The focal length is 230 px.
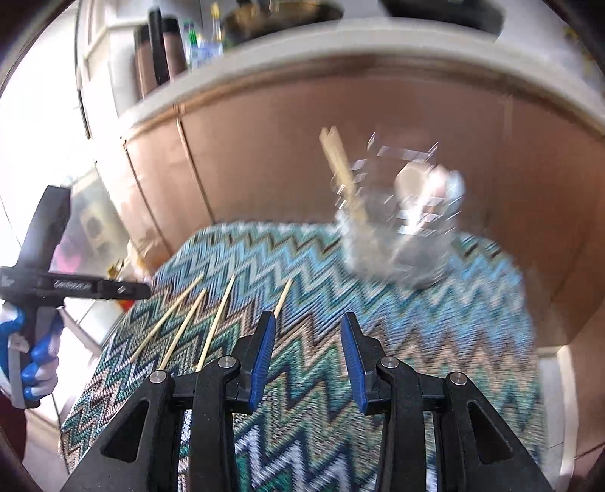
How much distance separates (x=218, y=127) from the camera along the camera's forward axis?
0.351 m

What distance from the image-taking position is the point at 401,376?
6.5 cm

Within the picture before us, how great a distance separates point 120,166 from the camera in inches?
19.28

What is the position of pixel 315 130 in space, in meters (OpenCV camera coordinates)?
(0.011, -0.193, 0.316)

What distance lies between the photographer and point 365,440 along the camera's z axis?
0.514ft

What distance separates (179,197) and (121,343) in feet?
1.211

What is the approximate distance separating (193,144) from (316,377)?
45.7cm

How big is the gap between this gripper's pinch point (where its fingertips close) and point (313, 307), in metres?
0.159

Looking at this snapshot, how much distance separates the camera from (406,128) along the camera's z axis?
271mm

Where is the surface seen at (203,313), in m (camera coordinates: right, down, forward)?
(-0.148, 0.079, 0.304)

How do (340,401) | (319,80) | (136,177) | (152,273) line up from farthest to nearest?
(152,273), (136,177), (319,80), (340,401)

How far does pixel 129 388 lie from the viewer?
0.208m

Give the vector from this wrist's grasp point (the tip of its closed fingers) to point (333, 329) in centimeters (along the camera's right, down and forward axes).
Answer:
(2.8, 4.5, 12.8)

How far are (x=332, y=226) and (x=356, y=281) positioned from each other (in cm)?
13.8

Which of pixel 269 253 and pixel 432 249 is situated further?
pixel 269 253

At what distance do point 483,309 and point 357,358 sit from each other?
242mm

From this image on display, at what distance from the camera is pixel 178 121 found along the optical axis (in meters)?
0.357

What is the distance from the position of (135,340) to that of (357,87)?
49.2 centimetres

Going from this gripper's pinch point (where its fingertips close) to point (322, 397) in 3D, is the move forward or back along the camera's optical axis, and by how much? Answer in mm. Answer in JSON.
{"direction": "forward", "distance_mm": 69}

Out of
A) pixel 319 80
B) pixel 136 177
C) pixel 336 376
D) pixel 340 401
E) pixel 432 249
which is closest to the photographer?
pixel 340 401

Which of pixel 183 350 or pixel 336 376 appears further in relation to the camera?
pixel 183 350

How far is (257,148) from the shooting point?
363 mm

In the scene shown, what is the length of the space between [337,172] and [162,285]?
1.105 ft

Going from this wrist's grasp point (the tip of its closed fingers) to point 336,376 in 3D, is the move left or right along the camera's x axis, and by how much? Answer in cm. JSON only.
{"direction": "right", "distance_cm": 2.7}

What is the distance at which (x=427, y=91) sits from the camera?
223 millimetres

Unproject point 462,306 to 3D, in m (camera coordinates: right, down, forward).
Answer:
(0.188, 0.059, 0.235)
